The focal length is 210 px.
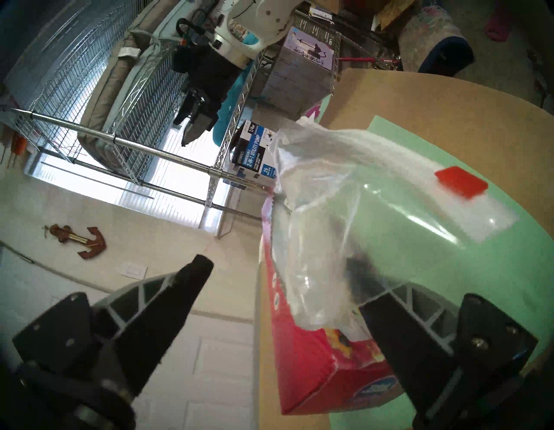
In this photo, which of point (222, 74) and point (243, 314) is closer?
point (222, 74)

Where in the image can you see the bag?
(329, 210)

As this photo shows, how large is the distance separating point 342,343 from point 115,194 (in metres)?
1.320

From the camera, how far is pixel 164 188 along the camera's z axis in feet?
3.398

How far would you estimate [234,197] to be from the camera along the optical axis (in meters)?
1.248

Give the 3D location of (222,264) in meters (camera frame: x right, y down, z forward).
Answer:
(-0.297, 0.271, 1.145)

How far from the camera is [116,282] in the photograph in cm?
93.2

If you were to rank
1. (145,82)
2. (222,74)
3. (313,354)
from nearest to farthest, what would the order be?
(313,354) → (222,74) → (145,82)

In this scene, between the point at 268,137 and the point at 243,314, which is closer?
the point at 268,137

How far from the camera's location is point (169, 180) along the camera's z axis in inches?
46.59

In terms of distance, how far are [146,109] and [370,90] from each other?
895mm

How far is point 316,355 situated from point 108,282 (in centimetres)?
120.5

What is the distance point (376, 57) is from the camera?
1344mm

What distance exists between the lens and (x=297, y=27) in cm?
110.9

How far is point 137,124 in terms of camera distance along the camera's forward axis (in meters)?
0.767

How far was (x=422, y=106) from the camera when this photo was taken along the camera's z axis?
18.0cm

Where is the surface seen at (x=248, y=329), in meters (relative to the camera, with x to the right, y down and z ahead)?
(-0.154, 0.644, 1.145)

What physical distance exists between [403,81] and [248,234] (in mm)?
1090
